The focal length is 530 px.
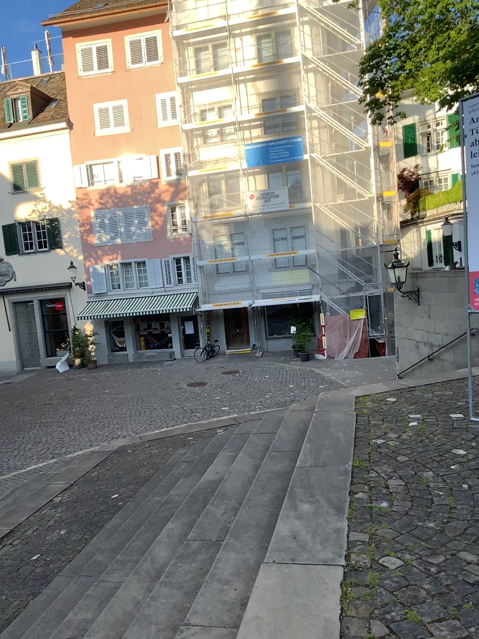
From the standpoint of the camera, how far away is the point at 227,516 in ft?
11.3

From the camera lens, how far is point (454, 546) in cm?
245

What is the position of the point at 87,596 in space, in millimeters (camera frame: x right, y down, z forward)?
(-966, 1815, 3404)

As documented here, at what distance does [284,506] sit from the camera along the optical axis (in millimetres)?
2996

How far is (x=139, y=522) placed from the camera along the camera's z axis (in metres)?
4.52

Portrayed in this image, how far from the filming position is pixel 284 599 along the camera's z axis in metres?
2.10

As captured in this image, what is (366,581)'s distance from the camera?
2217 mm

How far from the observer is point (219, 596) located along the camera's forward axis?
95.0 inches

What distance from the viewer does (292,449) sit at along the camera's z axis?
431 cm

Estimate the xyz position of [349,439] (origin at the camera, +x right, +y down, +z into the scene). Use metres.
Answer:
(0.86, 0.99, 4.14)

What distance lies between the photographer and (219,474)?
4.59 metres

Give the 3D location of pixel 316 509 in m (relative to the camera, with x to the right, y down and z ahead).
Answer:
(0.43, 1.08, 2.92)

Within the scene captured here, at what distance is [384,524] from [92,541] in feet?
9.92

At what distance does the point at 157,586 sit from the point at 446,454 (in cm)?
206
